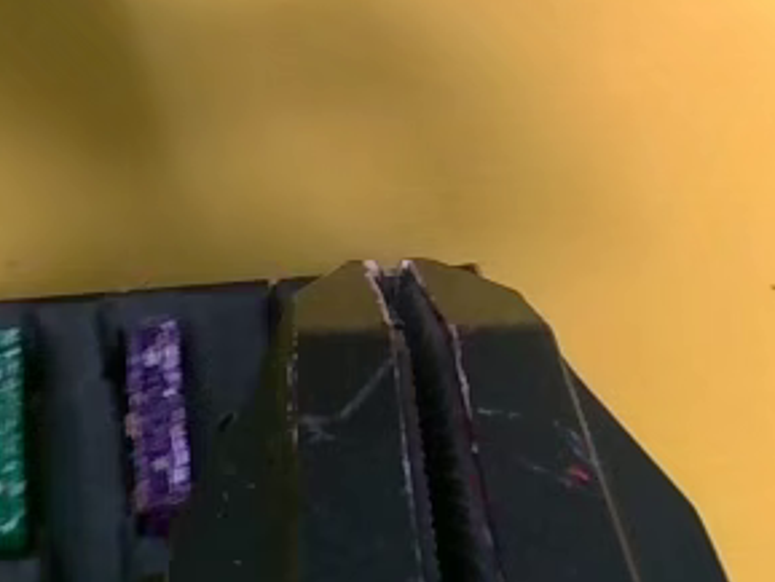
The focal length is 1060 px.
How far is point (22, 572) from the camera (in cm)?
10.3
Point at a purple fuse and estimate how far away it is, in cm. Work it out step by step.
Location: (156, 430)
Endpoints: (149, 321), (165, 532)
Size in pixels = sqrt((165 - 149)^2 + (532 - 321)^2) = 212 px
Physical size: about 2.2 cm
Depth = focal length * physical size / size in pixels = 1060 * 2.2 / 212 = 11.0 cm
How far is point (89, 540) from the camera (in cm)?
10.6
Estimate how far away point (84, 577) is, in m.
0.105
